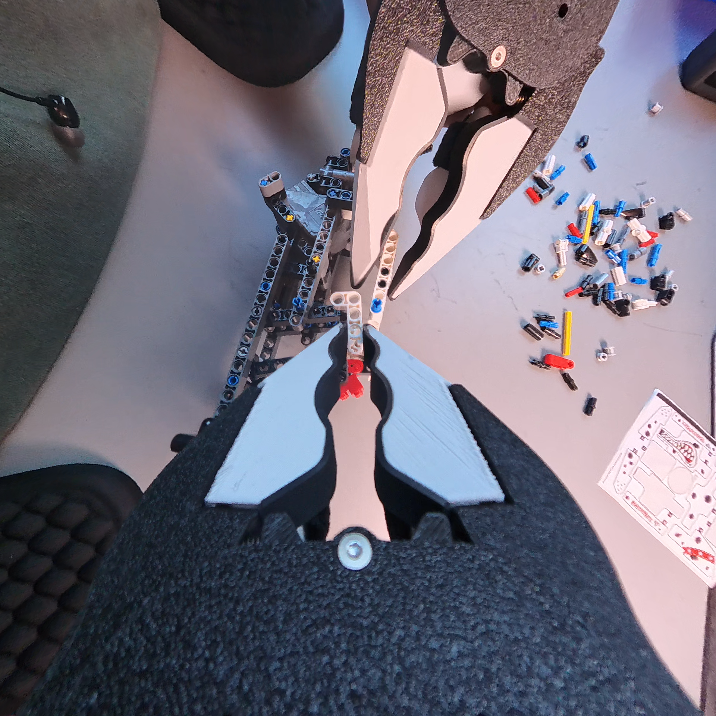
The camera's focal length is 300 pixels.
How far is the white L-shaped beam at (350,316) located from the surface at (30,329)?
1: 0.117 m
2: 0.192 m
2
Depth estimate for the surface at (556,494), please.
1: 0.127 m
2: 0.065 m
2
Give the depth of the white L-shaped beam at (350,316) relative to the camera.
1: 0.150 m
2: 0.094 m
1
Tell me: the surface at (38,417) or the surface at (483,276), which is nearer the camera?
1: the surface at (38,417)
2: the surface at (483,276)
1
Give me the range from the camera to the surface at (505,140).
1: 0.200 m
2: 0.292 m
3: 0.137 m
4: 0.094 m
3
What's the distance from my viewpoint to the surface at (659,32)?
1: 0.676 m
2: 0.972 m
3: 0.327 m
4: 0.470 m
3
